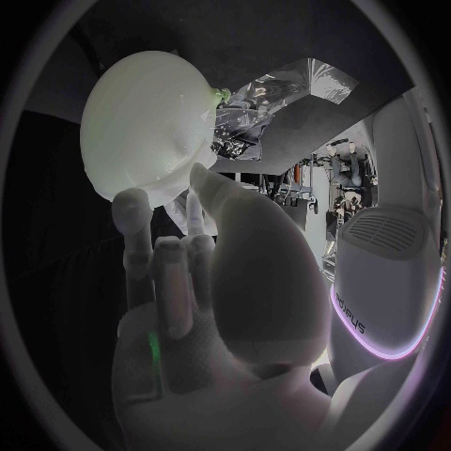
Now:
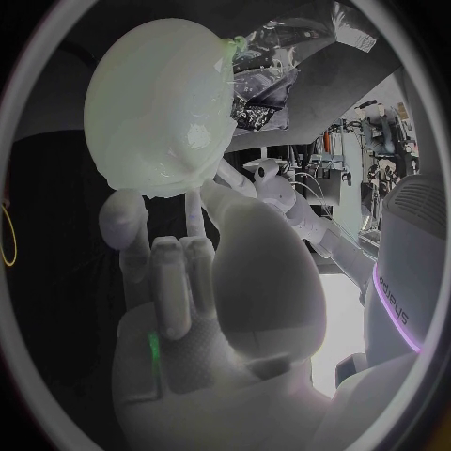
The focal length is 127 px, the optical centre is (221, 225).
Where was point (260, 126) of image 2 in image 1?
[236, 155]
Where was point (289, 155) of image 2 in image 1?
[261, 182]
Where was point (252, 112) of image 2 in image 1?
[229, 143]
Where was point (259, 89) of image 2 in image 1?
[237, 126]
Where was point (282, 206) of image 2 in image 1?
hidden
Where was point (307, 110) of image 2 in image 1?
[279, 147]
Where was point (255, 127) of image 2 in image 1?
[231, 155]
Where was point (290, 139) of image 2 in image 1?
[262, 169]
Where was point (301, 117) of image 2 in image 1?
[272, 152]
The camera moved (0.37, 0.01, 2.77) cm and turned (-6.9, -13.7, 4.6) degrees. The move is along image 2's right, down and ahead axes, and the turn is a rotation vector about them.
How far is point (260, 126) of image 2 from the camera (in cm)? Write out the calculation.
In image 1: (236, 155)
Lens distortion: too large to triangulate
Estimated depth ≈ 31.6 cm
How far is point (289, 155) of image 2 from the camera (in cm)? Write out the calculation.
In image 1: (261, 182)
Lens distortion: too large to triangulate
Estimated depth ≈ 115.6 cm
